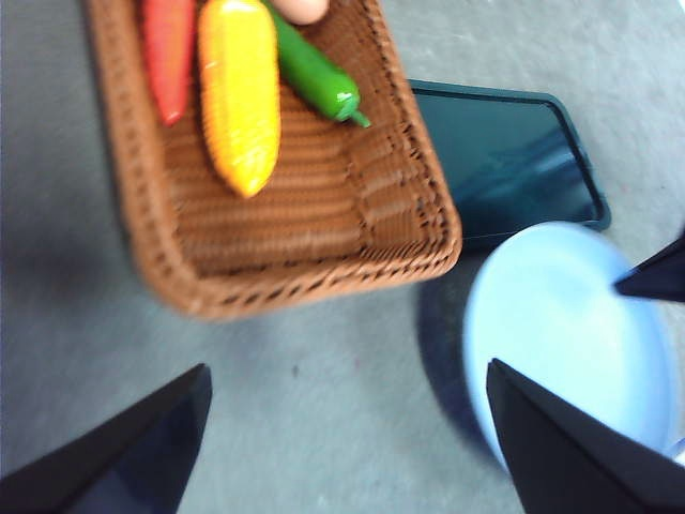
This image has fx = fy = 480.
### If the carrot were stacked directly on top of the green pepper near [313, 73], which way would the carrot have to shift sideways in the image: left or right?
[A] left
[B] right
[B] right

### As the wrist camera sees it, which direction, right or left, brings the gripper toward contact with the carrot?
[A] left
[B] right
[A] left

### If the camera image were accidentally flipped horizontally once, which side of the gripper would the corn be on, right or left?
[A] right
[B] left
[A] right

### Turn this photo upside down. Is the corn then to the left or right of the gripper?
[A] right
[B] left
[A] right

